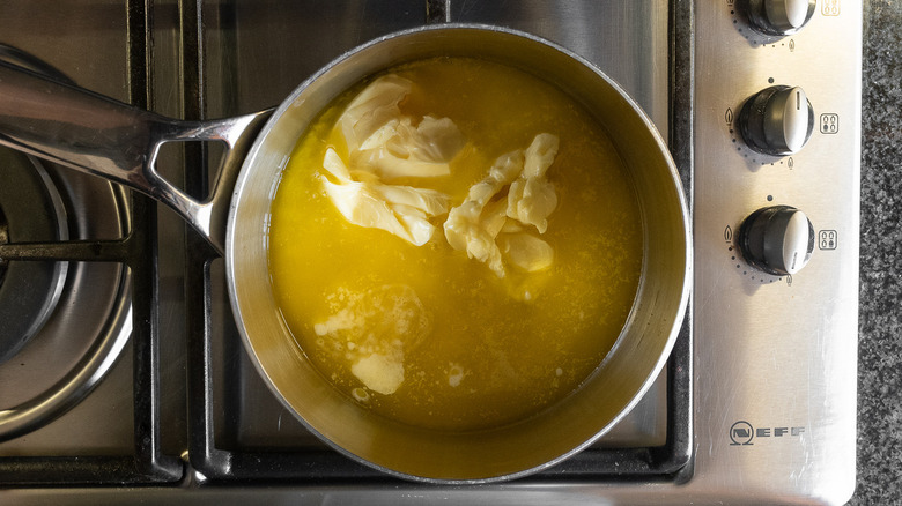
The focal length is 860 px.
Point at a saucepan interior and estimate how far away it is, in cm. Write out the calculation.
Pixel: (524, 433)
Opposite edges: (236, 312), (687, 239)
Size in the image = √((687 - 236)² + (312 - 239)²) = 457 px
Real size ≈ 22.8 cm
Distance from the camera = focal length · real size / size in the image = 860 · 22.8 / 457 = 42.9 cm
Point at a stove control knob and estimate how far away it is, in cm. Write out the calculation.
Pixel: (777, 239)
Opposite edges: (739, 235), (813, 244)
Size in the image = √((813 - 739)² + (244 - 235)²) = 75 px
Real size ≈ 3.6 cm
Distance from the camera = focal length · real size / size in the image = 860 · 3.6 / 75 = 41.3 cm
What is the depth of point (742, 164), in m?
0.438
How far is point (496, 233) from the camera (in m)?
0.448
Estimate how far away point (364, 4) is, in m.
0.441
